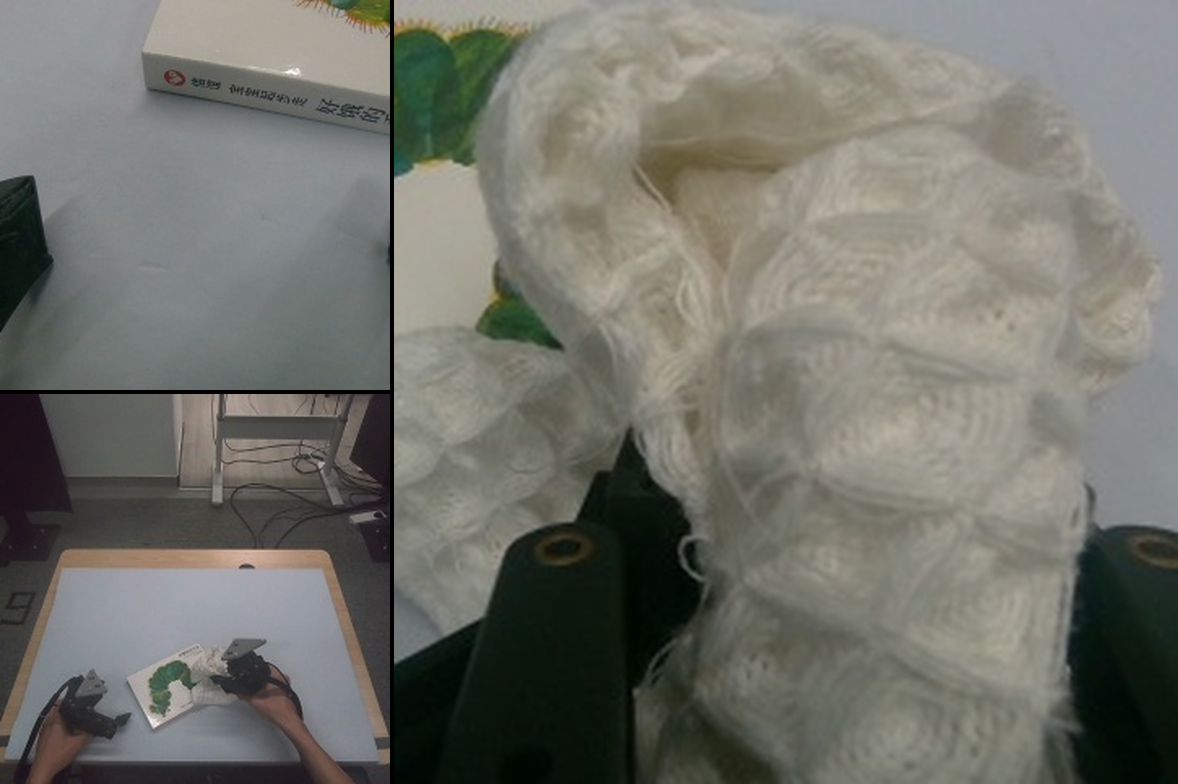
The 3D distance between the white knitted cloth at (x=830, y=393) and the surface at (x=1048, y=449) comes to 0.8 inches.
The camera sees the white knitted cloth at (x=830, y=393) at a depth of 2.5 inches.
Going straight from the surface at (x=1120, y=677) to the surface at (x=979, y=86) covers 2.5 inches.
The distance from the surface at (x=718, y=556) to the surface at (x=908, y=495) is 0.9 inches.
